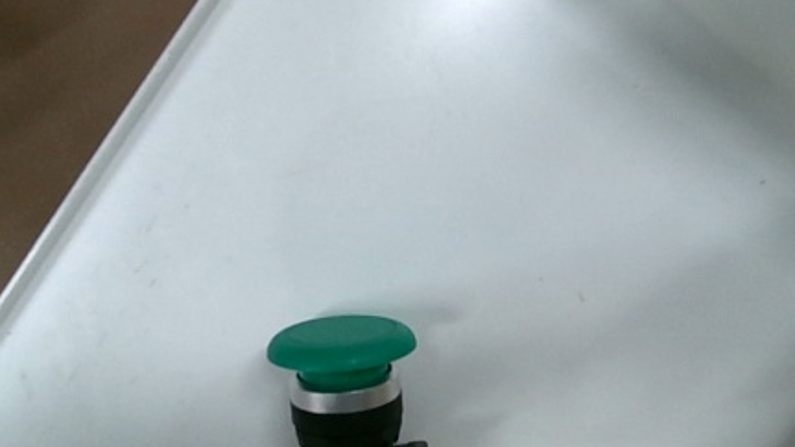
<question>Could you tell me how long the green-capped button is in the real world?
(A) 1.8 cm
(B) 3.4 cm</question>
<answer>B</answer>
